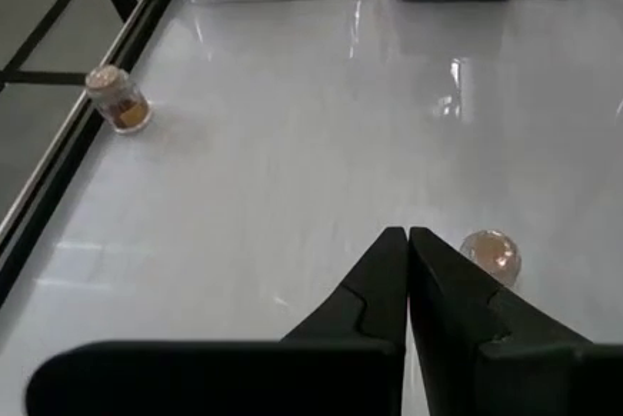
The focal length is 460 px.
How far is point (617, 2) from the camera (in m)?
0.510
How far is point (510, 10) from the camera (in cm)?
51.4
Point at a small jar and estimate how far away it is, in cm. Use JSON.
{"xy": [117, 99], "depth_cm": 42.1}
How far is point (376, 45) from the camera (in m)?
0.495
